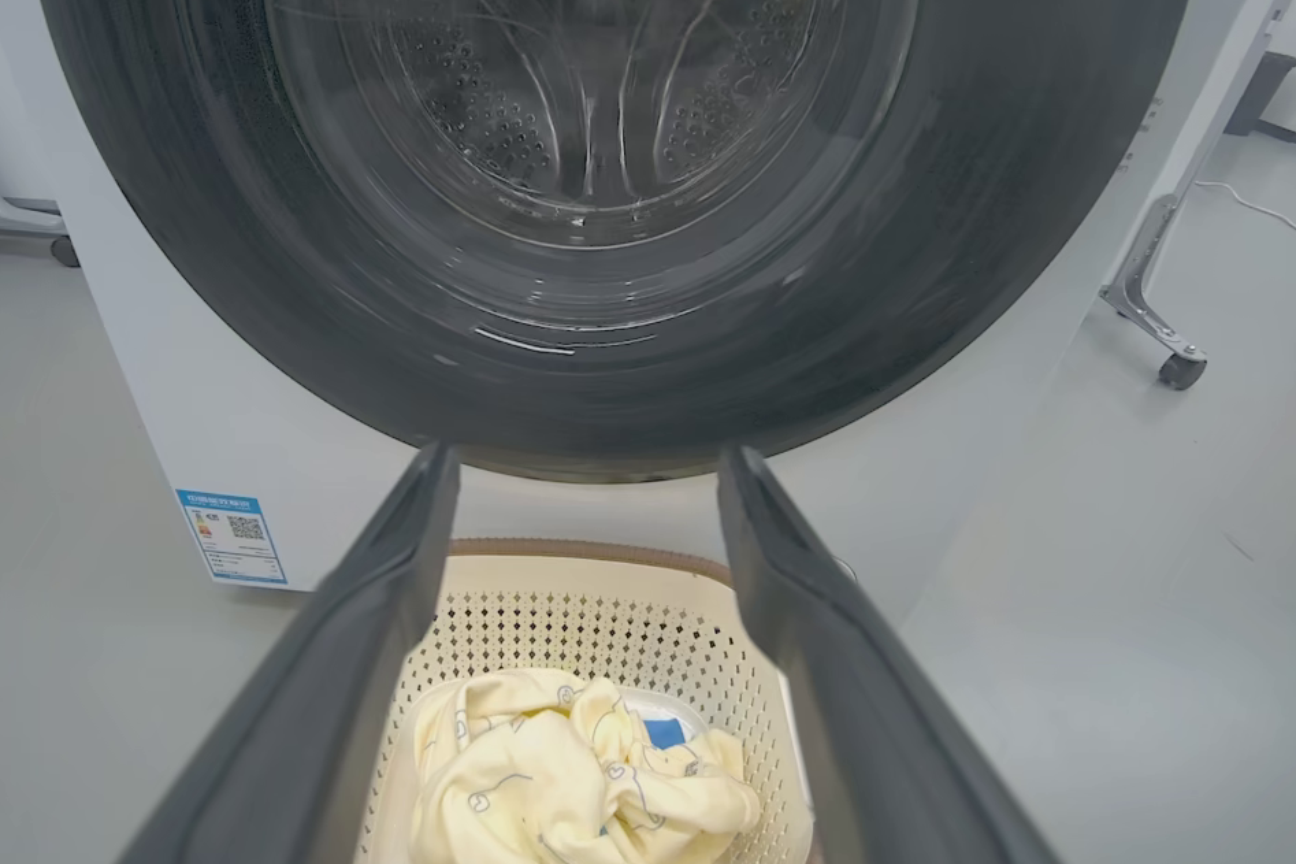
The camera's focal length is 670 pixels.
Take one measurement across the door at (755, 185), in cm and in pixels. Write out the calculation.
Physical size ≈ 46.2 cm
Opposite edges: (118, 185), (1105, 185)
Size in the image = 1105 − 118 = 987 px
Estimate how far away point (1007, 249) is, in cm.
30.8
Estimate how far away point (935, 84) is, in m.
0.30
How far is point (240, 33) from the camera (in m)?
0.32
